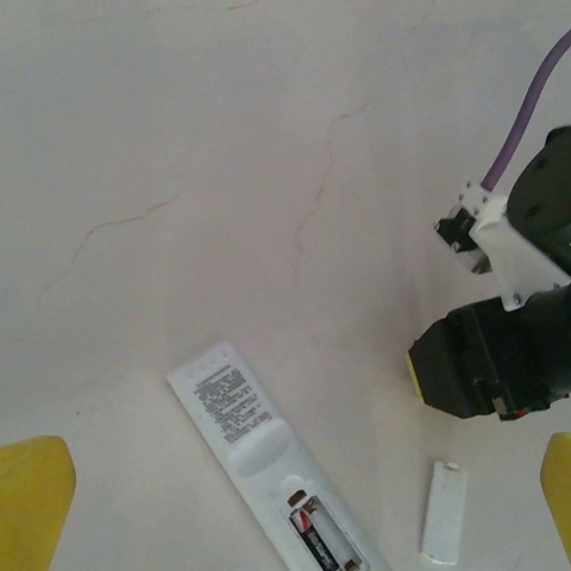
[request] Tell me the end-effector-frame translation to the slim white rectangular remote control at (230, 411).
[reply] left 4.6 cm, down 12.4 cm, forward 15.8 cm
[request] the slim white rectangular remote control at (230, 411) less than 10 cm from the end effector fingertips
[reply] no
